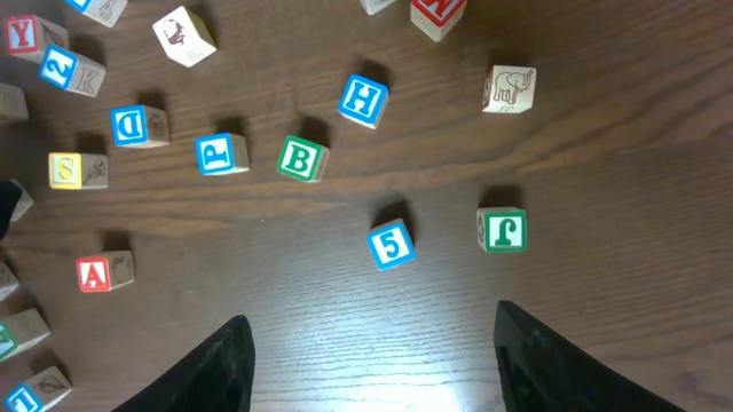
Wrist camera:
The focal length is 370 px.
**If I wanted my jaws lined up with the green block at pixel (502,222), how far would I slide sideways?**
From here, 10.2 centimetres to the right.

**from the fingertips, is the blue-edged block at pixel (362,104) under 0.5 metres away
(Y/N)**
Y

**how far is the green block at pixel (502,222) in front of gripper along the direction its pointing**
I'd say 17.3 centimetres.

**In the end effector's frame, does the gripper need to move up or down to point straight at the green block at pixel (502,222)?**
Go down.

